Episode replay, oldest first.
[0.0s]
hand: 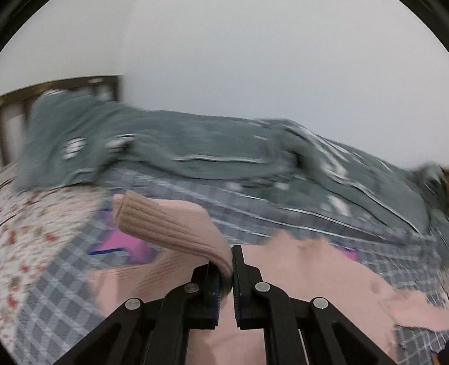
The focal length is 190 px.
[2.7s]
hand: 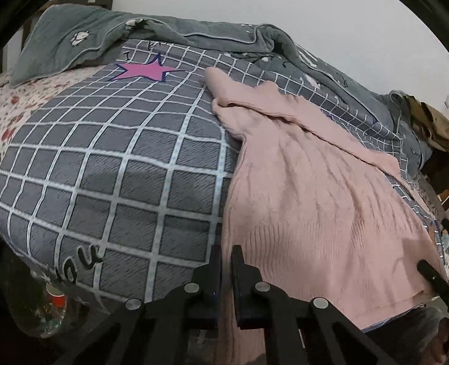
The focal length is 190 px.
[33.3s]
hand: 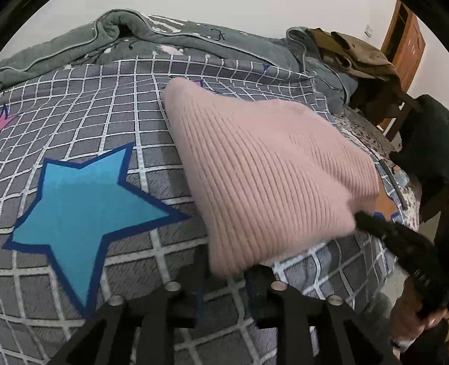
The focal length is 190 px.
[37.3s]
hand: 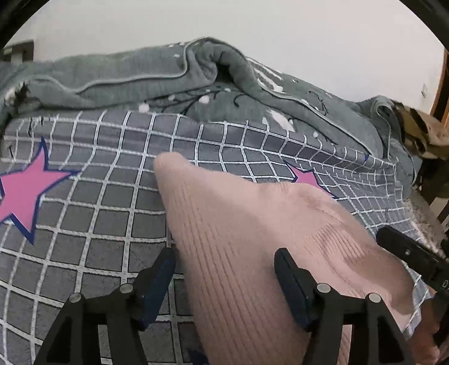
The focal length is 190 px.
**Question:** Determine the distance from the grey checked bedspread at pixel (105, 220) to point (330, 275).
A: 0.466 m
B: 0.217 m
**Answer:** B

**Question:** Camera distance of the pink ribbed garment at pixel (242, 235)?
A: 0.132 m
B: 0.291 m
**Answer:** A

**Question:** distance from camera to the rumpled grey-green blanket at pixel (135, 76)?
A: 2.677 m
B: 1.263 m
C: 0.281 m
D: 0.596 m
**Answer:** C

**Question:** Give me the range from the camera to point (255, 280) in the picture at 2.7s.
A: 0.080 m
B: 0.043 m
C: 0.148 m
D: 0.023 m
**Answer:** A

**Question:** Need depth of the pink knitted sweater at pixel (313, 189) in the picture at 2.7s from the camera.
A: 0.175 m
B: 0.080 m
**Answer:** A

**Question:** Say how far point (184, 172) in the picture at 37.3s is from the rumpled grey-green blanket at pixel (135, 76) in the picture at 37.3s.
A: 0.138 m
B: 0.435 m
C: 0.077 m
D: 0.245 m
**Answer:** D

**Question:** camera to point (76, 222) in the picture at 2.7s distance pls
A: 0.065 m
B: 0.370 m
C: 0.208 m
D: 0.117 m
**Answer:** D

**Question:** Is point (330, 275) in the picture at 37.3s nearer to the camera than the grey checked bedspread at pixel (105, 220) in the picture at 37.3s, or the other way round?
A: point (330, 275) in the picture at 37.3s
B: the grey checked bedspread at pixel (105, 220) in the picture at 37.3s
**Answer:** A

